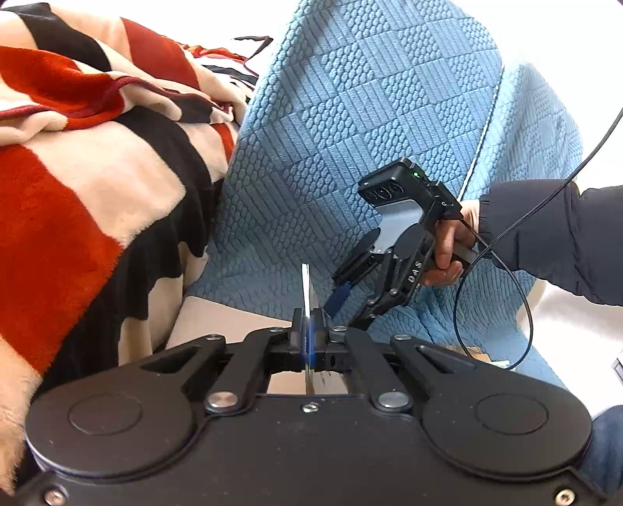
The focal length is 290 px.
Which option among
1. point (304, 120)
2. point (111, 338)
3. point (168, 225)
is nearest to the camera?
point (111, 338)

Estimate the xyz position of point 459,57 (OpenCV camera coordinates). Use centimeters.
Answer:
(23.9, -30.8, 35.7)

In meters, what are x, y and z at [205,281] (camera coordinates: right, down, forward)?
(-0.130, 0.041, 0.347)

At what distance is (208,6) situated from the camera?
0.900 m

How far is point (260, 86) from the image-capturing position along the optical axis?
343 mm

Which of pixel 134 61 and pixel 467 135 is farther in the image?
pixel 467 135

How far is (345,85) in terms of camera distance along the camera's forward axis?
0.361 meters

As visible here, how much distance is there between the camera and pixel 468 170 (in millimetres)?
428

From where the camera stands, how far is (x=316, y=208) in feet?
1.404

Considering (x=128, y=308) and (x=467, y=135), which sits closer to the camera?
(x=128, y=308)

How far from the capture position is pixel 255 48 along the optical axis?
95.3cm

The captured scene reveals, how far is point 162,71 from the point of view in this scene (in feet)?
1.171

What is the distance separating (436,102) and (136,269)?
1.454 ft

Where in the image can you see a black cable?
[531,327]

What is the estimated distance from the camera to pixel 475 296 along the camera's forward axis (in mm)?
533

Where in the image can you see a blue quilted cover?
(370, 129)

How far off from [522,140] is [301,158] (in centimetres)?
40.1

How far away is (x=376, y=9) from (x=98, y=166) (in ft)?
1.366
